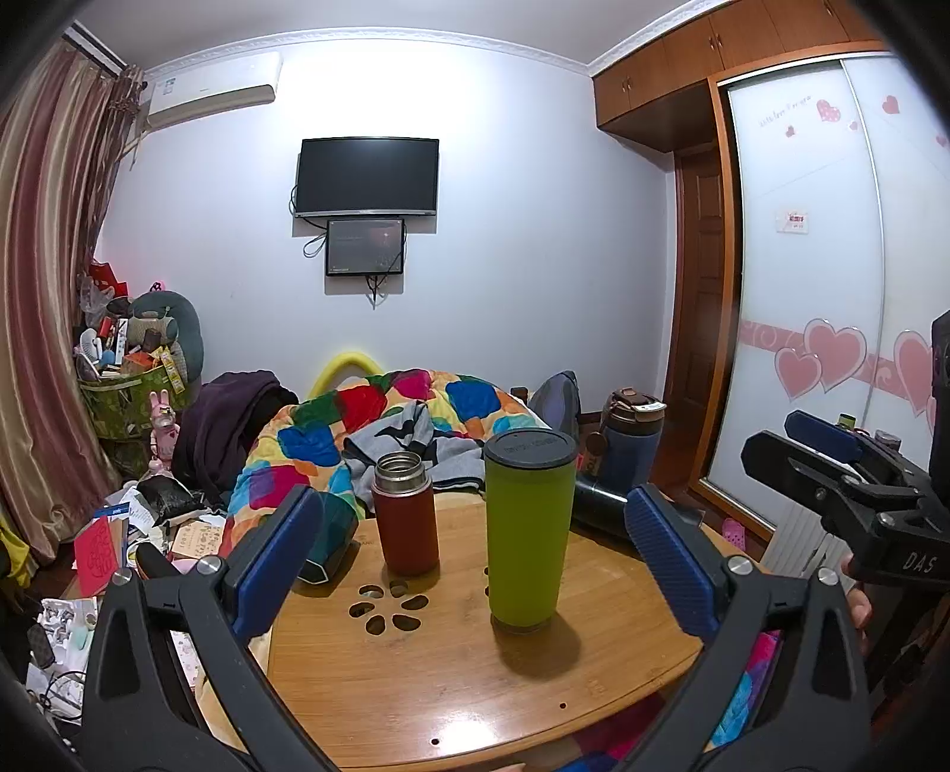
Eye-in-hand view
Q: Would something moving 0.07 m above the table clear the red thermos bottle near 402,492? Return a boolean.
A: false
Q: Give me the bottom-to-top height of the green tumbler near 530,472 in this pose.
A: 0.181 m
